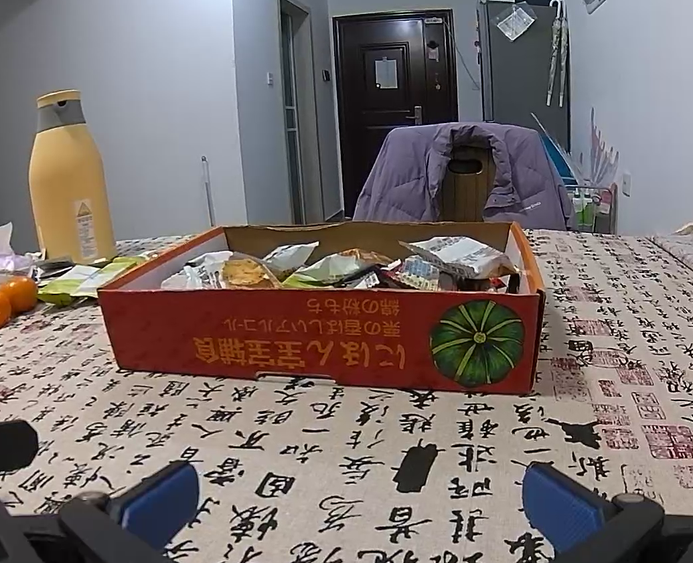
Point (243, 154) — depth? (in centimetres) 291.6 cm
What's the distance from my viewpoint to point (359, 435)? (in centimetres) 27.4 cm
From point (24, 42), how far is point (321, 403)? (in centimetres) 403.8 cm
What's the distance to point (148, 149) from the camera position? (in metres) 2.955 m
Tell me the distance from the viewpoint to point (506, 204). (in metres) 1.259 m
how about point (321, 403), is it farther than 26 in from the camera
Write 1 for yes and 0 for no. 0
